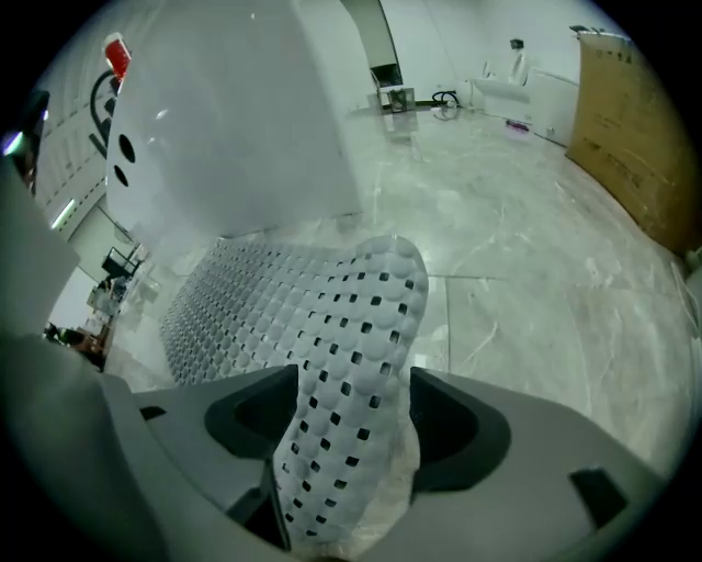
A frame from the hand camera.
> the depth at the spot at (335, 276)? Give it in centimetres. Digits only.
23.1
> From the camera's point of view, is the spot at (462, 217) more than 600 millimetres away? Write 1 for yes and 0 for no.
0
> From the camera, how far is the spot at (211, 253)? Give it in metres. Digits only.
0.452
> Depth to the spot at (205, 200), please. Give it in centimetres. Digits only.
32.9
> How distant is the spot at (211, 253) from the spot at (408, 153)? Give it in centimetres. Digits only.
74.4
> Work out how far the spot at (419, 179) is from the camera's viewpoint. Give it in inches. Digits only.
13.3
